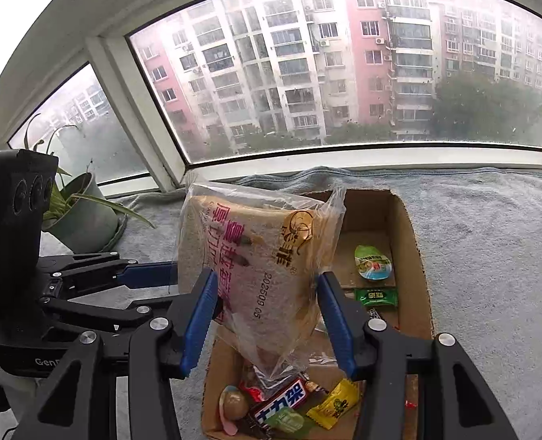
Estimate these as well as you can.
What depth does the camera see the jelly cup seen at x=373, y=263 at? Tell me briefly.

That's 23.8 centimeters.

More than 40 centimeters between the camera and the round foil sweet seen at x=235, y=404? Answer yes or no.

no

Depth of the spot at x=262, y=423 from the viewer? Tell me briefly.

It's about 15.9 centimeters away.

